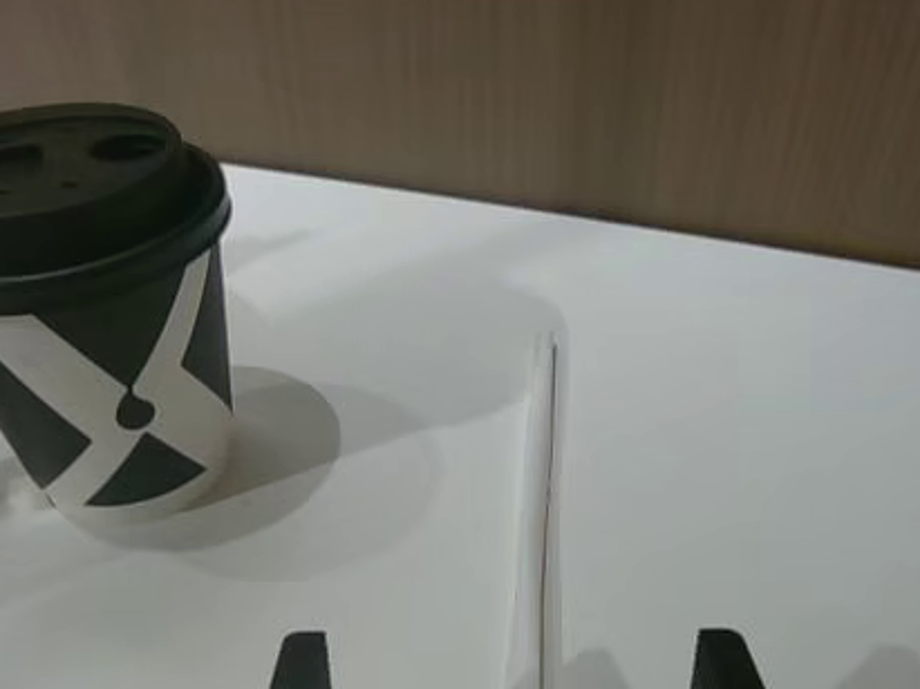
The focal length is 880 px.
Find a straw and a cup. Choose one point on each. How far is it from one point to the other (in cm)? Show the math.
Straw: pixel (547, 520), depth ~ 27.9 cm
Cup: pixel (74, 307), depth ~ 21.1 cm
Difference across the image ~ 13.3 cm
Depth difference = 27.9 - 21.1 = 6.8 cm
Total distance = sqrt(difference across the image**2 + depth difference**2) = sqrt(13.3**2 + 6.8**2) = 14.9 cm
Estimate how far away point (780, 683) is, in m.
0.23
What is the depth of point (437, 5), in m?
0.38
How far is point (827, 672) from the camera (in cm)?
23.7
